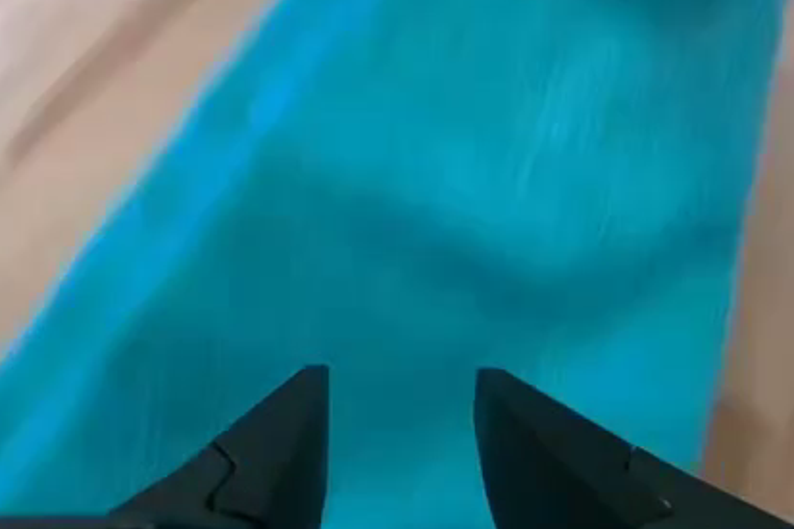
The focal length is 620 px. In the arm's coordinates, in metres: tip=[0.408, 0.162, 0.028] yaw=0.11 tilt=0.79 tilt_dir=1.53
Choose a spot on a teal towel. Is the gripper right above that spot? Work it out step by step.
Teal towel: at (435, 204)
Spot straight below the gripper: (376, 440)
Error right in the image ≈ 0.017 m
Error up in the image ≈ 0.064 m
Image right, in the arm's axes = (cos(yaw), sin(yaw)) = (cos(0.11), sin(0.11)) = (0.994, 0.110)
Image up, in the arm's axes = (-sin(yaw), cos(yaw)) = (-0.110, 0.994)
Move = error right × image right + error up × image up = 0.017 × (0.994, 0.110) + 0.064 × (-0.110, 0.994) = (0.010, 0.065) m
Goal = tip + move = (0.408, 0.162) + (0.010, 0.065) = (0.418, 0.227) m
Length of the move = √(0.010² + 0.065²) = 0.066 m
Lined up (within 0.02 m)? 0.066 ≥ 0.02, so no
